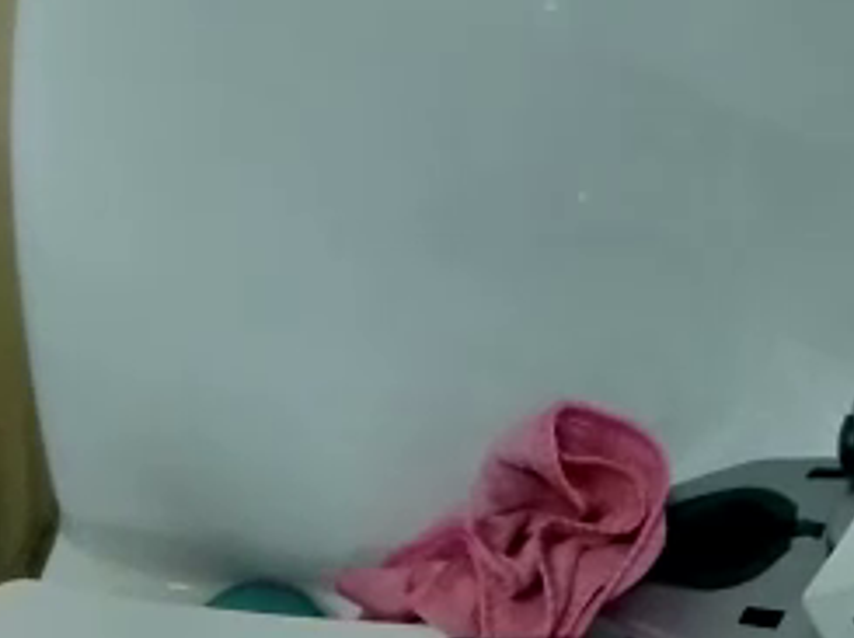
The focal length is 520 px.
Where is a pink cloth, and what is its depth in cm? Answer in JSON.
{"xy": [562, 528], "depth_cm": 16.3}
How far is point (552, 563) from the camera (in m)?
0.158
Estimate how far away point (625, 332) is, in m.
0.160
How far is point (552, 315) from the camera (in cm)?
15.2
